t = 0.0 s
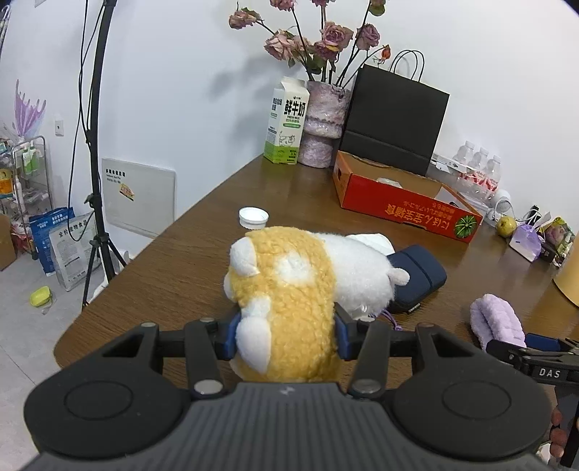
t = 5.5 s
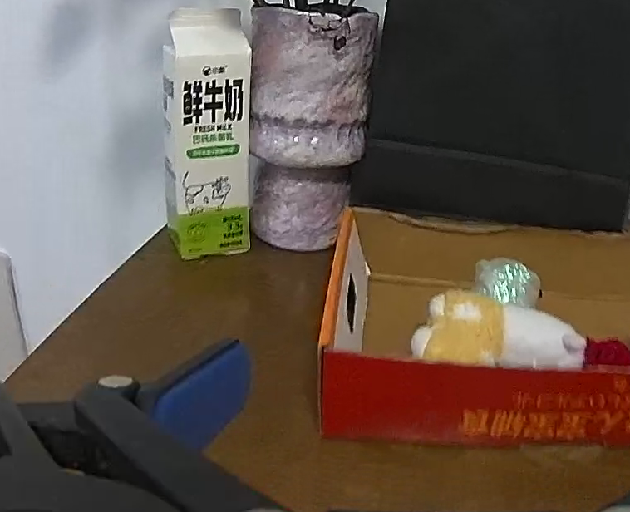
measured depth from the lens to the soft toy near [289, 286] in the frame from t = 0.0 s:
127 mm.
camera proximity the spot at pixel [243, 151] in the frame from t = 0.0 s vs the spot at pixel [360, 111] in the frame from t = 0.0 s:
The spot at pixel [360, 111] in the frame from t = 0.0 s.
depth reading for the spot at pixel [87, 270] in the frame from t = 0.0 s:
1133 mm.
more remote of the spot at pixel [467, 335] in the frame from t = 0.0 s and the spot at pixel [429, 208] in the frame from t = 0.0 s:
The spot at pixel [429, 208] in the frame from t = 0.0 s.
